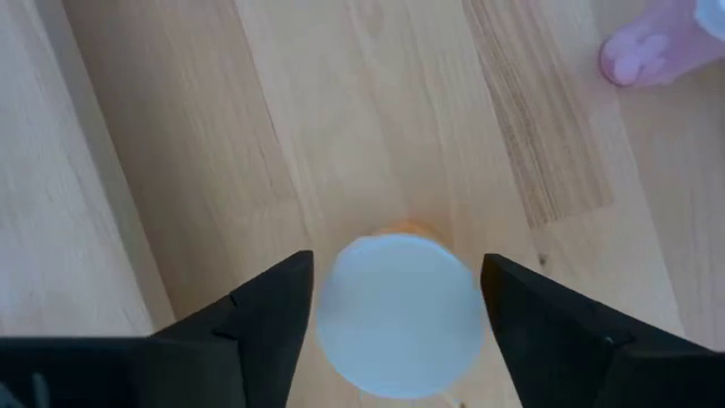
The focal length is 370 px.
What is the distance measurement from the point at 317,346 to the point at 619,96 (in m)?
0.17

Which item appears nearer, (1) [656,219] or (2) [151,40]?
(1) [656,219]

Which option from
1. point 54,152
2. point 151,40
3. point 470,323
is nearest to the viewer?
point 470,323

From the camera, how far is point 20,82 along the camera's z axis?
0.446ft

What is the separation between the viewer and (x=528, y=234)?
0.514 feet

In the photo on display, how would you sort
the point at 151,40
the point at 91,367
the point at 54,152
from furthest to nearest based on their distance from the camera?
1. the point at 151,40
2. the point at 54,152
3. the point at 91,367

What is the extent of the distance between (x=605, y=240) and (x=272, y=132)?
153mm

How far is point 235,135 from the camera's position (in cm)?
17.2

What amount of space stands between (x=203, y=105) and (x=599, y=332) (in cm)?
17.6

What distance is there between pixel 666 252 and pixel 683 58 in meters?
0.08

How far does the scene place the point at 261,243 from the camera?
17.4 cm

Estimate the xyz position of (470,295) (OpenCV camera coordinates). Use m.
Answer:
(0.028, 0.023, 0.097)

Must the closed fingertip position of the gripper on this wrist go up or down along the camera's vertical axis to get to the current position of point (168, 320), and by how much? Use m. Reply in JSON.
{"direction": "down", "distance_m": 0.025}

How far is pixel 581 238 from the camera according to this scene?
0.505ft

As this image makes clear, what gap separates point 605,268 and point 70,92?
0.731 ft

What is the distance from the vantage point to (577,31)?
0.15 metres

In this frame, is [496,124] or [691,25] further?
[496,124]

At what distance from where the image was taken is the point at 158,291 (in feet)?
0.47

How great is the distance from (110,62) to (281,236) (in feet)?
0.40

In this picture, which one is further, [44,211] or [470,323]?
[44,211]

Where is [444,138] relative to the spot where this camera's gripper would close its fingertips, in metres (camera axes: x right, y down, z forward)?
(0.024, -0.049, 0.049)

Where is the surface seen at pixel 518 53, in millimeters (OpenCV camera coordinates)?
(64, -64, 152)

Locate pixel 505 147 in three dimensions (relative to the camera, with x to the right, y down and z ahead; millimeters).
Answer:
(60, -25, 155)

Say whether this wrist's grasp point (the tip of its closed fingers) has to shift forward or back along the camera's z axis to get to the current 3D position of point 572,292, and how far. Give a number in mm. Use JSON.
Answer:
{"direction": "back", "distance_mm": 33}

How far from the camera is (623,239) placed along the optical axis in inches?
5.97

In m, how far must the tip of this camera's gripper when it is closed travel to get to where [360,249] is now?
0.02

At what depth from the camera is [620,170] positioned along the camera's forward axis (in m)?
0.15
